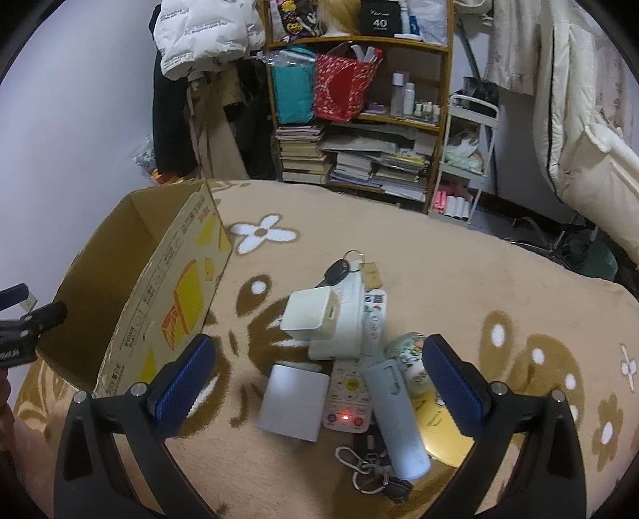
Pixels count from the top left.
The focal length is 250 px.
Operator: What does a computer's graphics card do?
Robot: It processes and produces the images shown on the screen.
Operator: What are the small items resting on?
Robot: A tan patterned blanket
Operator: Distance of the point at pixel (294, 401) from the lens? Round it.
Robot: ~18 cm
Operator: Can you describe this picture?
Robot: A robot gripper with blue pads reaches toward a pile of small items, including remotes, keys and white blocks, on a tan patterned blanket, with an open cardboard box to the left and cluttered shelves behind.
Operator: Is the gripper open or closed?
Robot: The gripper is open.
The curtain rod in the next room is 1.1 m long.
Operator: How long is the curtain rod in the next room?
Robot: 1.1 m
